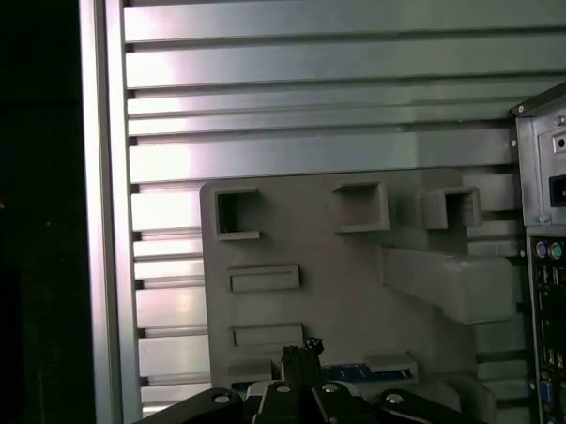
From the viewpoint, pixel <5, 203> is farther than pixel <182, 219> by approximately 78 cm.
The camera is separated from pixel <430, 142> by 32 cm.
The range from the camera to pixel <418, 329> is 30 cm.
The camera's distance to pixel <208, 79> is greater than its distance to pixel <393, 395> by 20 cm.
